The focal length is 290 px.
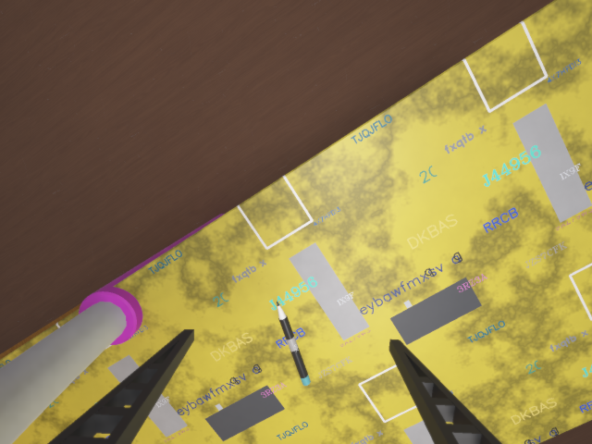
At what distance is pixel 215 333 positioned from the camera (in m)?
0.467

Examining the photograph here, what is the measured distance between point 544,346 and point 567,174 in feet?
0.871

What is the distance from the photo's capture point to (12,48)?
3.314 feet

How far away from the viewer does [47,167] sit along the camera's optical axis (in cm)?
109.0

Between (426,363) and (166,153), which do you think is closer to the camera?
(426,363)

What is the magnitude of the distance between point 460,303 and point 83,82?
1305 mm

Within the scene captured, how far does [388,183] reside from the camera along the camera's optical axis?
412 mm

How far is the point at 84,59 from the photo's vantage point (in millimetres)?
1011

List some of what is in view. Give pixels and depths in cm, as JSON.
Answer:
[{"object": "marker", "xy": [293, 346], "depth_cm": 45.3}]

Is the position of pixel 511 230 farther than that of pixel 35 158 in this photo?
No

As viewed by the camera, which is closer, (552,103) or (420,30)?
(552,103)

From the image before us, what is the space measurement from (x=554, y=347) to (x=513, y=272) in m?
0.147

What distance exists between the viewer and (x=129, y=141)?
1062 millimetres

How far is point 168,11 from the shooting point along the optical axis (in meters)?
0.974

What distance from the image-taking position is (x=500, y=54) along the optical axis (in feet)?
1.233

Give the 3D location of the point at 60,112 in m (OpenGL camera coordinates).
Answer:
(-0.844, 0.393, -1.049)

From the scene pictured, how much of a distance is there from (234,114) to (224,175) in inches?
8.61

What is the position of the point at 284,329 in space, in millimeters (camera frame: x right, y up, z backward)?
(-18, -165, -448)
